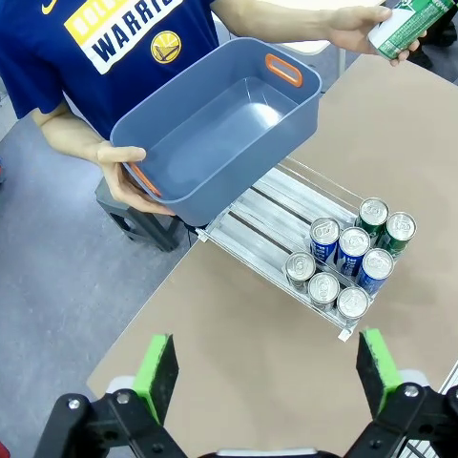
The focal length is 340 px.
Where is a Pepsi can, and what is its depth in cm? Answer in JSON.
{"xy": [324, 228], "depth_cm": 56.8}
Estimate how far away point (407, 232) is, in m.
0.54
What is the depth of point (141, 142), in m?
0.52
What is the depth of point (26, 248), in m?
1.86
